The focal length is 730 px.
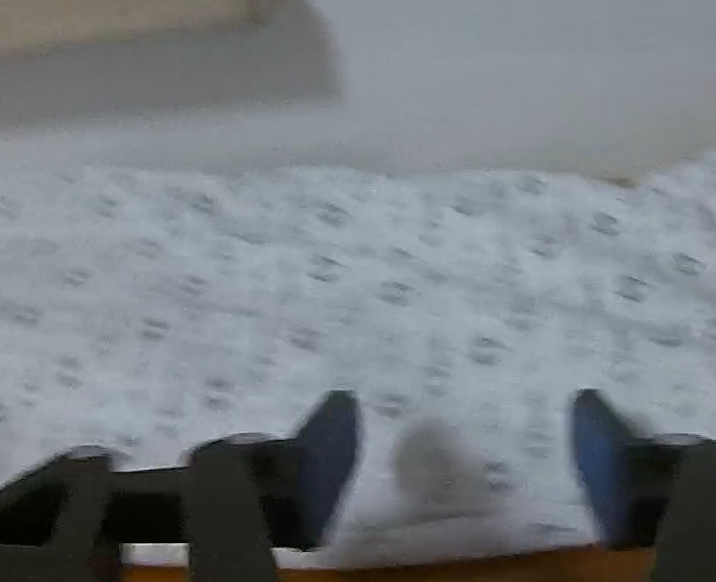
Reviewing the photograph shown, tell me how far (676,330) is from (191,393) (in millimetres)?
146

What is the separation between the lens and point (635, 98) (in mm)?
281

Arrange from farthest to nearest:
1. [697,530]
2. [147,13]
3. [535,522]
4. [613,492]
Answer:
[147,13] > [535,522] > [613,492] > [697,530]

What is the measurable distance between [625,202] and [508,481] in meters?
0.134

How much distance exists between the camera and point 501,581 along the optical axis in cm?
16.0

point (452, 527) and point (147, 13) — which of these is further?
point (147, 13)

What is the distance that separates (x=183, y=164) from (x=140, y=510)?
0.838 feet

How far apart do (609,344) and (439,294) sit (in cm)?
5.7

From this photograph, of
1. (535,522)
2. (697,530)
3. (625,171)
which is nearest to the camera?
(697,530)

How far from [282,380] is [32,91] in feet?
0.647

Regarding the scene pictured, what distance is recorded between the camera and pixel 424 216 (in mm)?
273

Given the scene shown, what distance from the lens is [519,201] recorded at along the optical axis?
27.5cm

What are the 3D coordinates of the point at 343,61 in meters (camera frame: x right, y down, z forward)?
(-0.007, -0.091, 0.288)

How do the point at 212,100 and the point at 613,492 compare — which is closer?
the point at 613,492

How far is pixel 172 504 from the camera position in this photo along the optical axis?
88 millimetres

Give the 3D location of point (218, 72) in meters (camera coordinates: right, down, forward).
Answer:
(-0.059, -0.089, 0.297)

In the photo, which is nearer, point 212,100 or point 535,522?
point 535,522

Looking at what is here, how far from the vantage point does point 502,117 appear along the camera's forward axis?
294mm

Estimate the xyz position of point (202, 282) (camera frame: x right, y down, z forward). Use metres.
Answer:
(-0.054, -0.002, 0.257)

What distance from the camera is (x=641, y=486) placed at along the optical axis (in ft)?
0.291

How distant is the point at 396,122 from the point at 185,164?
9.7 centimetres

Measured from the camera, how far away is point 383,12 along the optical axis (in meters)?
0.274

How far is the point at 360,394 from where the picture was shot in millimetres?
209
